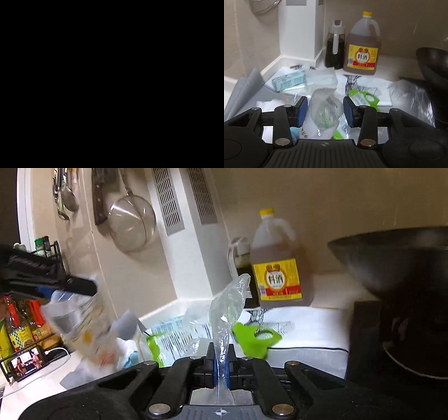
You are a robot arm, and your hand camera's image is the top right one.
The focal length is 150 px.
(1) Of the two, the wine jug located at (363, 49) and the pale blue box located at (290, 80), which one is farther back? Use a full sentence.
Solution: In this photo, of the wine jug located at (363, 49) and the pale blue box located at (290, 80), the more distant one is the wine jug.
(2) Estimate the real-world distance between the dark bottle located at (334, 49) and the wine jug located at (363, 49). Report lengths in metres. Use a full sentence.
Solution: The 3D distance between the dark bottle located at (334, 49) and the wine jug located at (363, 49) comes to 0.117m.
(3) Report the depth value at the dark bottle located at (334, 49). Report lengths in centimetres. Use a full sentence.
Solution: Along the camera's viewing axis, the dark bottle located at (334, 49) is 59.8cm out.
